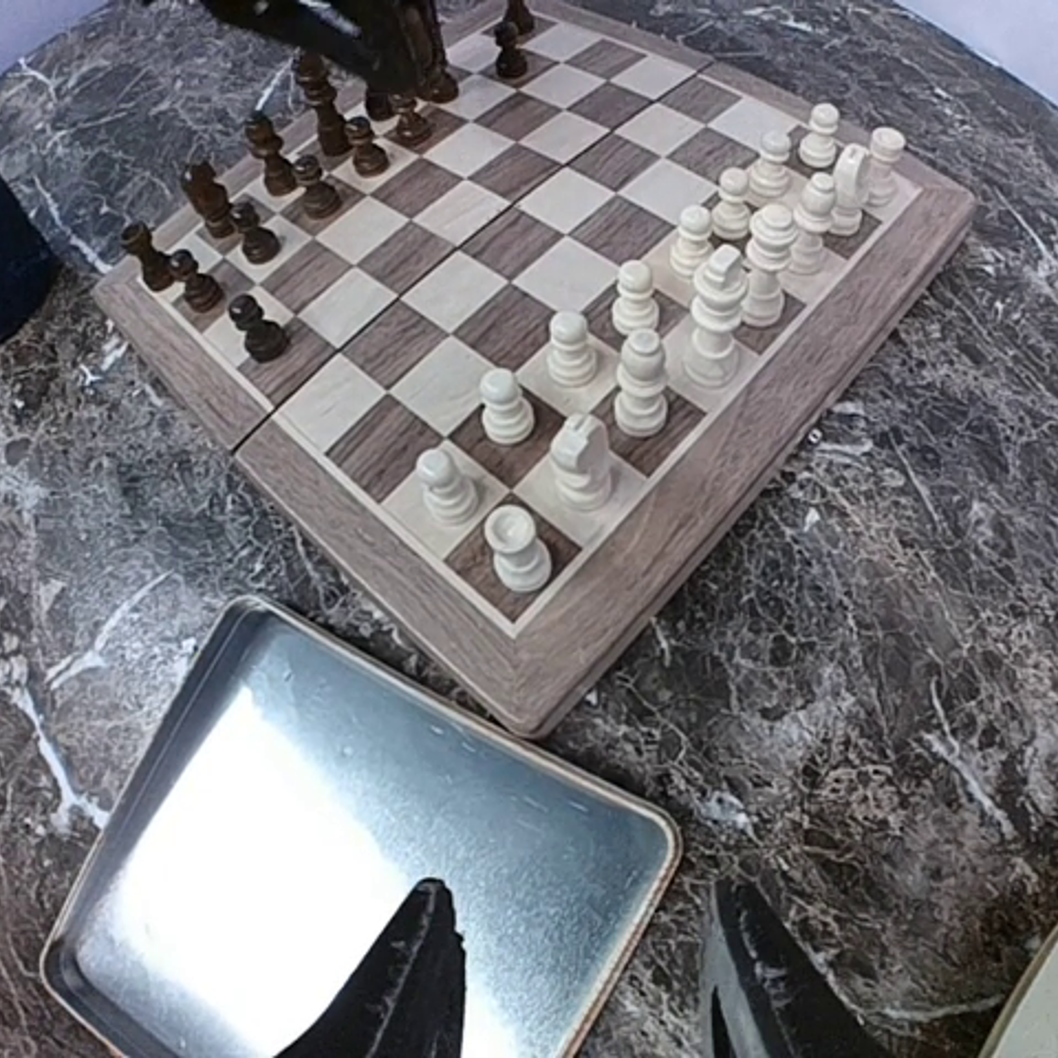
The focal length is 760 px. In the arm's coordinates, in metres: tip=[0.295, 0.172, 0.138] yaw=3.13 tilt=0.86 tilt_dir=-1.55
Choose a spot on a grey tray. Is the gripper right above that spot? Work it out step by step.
Grey tray: at (307, 783)
Going straight down, the gripper lands at: (599, 876)
Error right in the image ≈ -0.094 m
Error up in the image ≈ 0.026 m
Image right, in the arm's axes = (cos(yaw), sin(yaw)) = (cos(3.13), sin(3.13)) = (-1.000, 0.012)
Image up, in the arm's axes = (-sin(yaw), cos(yaw)) = (-0.012, -1.000)
Move = error right × image right + error up × image up = -0.094 × (-1.000, 0.012) + 0.026 × (-0.012, -1.000) = (0.094, -0.027) m
Target = tip + move = (0.295, 0.172) + (0.094, -0.027) = (0.389, 0.145) m
Distance to move = √(0.094² + (-0.027)²) = 0.098 m
Lined up (within 0.02 m)? 0.098 ≥ 0.02, so no
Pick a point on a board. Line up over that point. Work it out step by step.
Board: at (558, 175)
Going straight down, the gripper lands at: (599, 876)
Error right in the image ≈ -0.013 m
Error up in the image ≈ 0.260 m
Image right, in the arm's axes = (cos(yaw), sin(yaw)) = (cos(3.13), sin(3.13)) = (-1.000, 0.012)
Image up, in the arm's axes = (-sin(yaw), cos(yaw)) = (-0.012, -1.000)
Move = error right × image right + error up × image up = -0.013 × (-1.000, 0.012) + 0.260 × (-0.012, -1.000) = (0.010, -0.260) m
Target = tip + move = (0.295, 0.172) + (0.010, -0.260) = (0.305, -0.088) m
Distance to move = √(0.010² + (-0.260)²) = 0.260 m
Lined up already (within 0.02 m)? 0.260 ≥ 0.02, so no
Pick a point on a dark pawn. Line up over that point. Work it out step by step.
Dark pawn: at (263, 336)
Going straight down, the gripper lands at: (599, 876)
Error right in the image ≈ -0.119 m
Error up in the image ≈ 0.177 m
Image right, in the arm's axes = (cos(yaw), sin(yaw)) = (cos(3.13), sin(3.13)) = (-1.000, 0.012)
Image up, in the arm's axes = (-sin(yaw), cos(yaw)) = (-0.012, -1.000)
Move = error right × image right + error up × image up = -0.119 × (-1.000, 0.012) + 0.177 × (-0.012, -1.000) = (0.117, -0.178) m
Target = tip + move = (0.295, 0.172) + (0.117, -0.178) = (0.412, -0.006) m
Distance to move = √(0.117² + (-0.178)²) = 0.213 m
Lined up already (within 0.02 m)? 0.213 ≥ 0.02, so no
